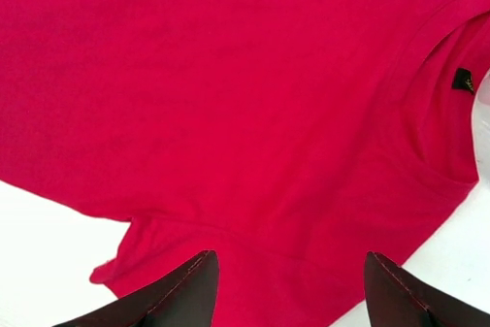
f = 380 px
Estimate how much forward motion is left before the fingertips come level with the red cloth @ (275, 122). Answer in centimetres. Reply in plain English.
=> The approach depth from the fingertips to the red cloth @ (275, 122) is about 17cm.
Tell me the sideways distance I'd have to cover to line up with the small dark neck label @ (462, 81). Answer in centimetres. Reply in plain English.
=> The left-right offset of the small dark neck label @ (462, 81) with respect to the end effector is 13cm to the right.
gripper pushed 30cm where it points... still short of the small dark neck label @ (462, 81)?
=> no
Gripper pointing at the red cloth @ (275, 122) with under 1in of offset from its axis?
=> no
